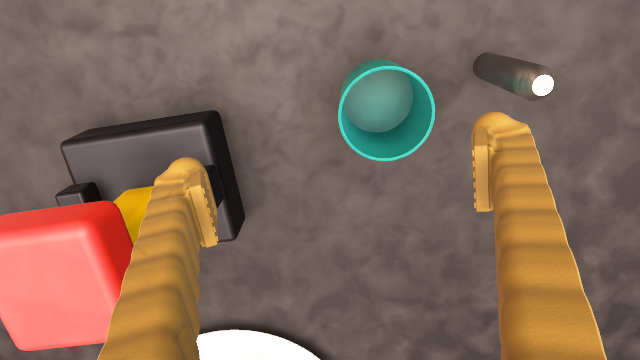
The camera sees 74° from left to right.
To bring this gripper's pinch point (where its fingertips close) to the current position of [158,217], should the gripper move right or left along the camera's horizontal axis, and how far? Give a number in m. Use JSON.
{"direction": "left", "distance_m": 0.076}

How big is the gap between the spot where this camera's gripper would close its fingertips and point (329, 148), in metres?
0.251

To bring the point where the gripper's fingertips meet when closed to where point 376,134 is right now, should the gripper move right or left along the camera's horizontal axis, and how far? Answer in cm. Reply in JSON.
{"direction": "right", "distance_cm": 5.1}

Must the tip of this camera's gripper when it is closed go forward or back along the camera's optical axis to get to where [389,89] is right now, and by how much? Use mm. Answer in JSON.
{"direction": "forward", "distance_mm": 214}

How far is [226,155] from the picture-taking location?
1.534ft

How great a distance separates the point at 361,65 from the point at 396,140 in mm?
84

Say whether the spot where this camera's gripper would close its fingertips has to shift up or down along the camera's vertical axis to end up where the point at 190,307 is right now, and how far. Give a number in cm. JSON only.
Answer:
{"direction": "down", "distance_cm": 4.6}

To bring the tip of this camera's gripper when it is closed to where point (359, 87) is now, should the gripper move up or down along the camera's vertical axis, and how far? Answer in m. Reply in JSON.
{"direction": "up", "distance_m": 0.093}

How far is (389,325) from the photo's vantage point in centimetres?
57.2

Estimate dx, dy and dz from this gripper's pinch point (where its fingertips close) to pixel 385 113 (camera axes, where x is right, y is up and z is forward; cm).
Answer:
(6.1, 6.6, 22.3)

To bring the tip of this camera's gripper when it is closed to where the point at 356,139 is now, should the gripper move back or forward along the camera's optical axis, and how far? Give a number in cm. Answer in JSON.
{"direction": "forward", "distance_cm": 18.2}

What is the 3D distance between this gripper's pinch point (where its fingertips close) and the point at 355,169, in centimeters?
26.0

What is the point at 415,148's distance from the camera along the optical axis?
0.385 metres

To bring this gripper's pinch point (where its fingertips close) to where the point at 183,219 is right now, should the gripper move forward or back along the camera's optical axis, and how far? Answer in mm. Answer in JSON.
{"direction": "back", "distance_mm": 61}

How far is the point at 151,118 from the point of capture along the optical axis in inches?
18.77

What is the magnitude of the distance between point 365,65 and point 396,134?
0.079 meters

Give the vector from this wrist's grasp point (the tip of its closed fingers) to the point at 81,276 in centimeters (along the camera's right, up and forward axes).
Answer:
(-16.9, -7.0, 4.8)

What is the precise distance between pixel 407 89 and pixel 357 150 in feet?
0.352

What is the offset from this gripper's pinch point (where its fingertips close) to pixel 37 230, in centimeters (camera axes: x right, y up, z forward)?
(-19.3, -3.8, 4.0)

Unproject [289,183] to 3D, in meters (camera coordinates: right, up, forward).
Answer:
(-0.036, -0.004, 0.500)
